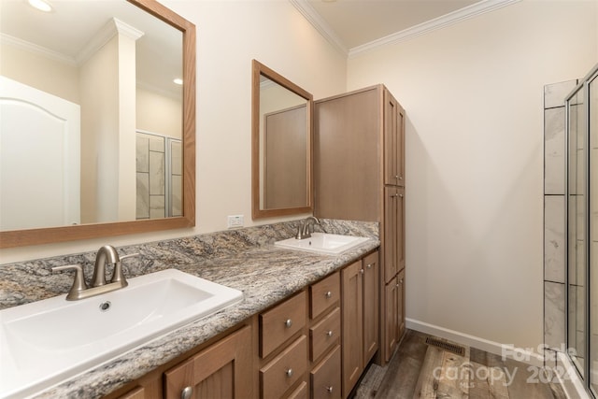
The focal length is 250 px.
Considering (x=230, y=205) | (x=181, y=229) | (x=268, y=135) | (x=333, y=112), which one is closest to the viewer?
(x=181, y=229)

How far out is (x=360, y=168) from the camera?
1929 millimetres

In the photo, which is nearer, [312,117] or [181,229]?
[181,229]

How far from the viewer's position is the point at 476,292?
2094 mm

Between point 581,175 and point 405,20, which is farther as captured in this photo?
point 405,20

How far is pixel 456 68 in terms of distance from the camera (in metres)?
2.18

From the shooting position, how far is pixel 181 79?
1.24 meters

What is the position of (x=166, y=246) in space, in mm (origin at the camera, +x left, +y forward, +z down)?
(616, 1169, 218)

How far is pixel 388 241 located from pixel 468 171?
3.18ft

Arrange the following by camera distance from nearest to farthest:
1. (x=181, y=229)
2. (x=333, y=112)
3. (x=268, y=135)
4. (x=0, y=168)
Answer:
(x=0, y=168) < (x=181, y=229) < (x=268, y=135) < (x=333, y=112)

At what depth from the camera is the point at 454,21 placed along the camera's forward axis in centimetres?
218

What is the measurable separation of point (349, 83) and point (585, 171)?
6.67ft

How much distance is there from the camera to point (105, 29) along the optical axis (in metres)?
1.01

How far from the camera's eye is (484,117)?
2057 millimetres

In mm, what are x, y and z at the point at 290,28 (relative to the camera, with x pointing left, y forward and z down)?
(69, 1944, -1324)

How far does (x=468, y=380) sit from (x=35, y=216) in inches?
98.0

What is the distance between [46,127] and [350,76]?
2.60m

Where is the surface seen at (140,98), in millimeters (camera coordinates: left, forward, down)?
(701, 1111, -447)

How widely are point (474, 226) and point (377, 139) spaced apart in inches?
45.1

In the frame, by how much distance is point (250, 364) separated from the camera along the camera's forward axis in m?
0.83

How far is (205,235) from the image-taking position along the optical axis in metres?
1.34

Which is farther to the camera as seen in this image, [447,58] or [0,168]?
[447,58]

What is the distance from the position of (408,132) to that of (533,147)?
907mm
